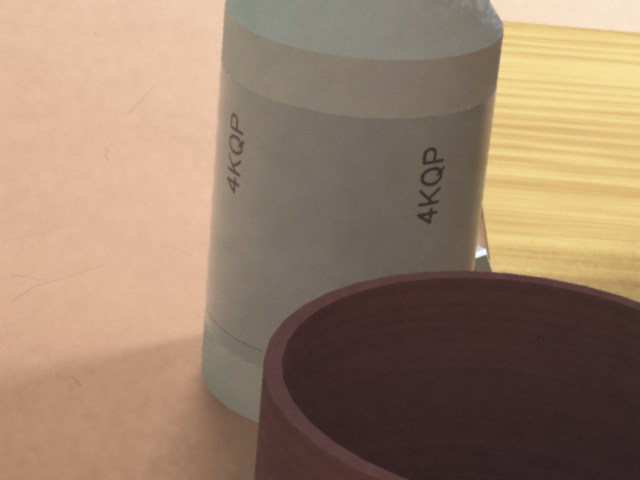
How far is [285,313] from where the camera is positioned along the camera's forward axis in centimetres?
45.2

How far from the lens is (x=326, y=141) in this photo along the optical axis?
1.420 ft

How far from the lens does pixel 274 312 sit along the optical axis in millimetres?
454

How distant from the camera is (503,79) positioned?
2.317ft

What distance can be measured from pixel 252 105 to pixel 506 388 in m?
0.103

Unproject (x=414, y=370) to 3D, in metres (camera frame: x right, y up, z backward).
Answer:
(0.018, -0.025, -0.369)

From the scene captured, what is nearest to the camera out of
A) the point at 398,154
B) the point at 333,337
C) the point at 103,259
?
the point at 333,337

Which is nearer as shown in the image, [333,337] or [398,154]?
[333,337]

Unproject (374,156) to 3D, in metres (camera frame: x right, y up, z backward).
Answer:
(0.012, 0.019, -0.434)

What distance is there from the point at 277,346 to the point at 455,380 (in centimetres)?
5.3

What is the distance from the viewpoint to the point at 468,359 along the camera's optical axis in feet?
1.216

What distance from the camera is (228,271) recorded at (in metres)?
0.461

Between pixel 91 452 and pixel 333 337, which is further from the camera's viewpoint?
pixel 91 452

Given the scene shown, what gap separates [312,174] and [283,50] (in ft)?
0.094

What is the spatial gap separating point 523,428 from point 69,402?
13.6cm

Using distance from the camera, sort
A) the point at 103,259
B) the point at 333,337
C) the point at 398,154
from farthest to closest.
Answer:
the point at 103,259 → the point at 398,154 → the point at 333,337

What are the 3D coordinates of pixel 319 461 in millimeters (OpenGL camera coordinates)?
(0, -34, -303)

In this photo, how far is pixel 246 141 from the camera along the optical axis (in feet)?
1.458

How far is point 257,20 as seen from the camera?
435mm

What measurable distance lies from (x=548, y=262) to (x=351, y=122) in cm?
14.8

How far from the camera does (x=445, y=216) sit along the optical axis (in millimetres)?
448

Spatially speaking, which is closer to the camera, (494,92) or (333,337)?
(333,337)
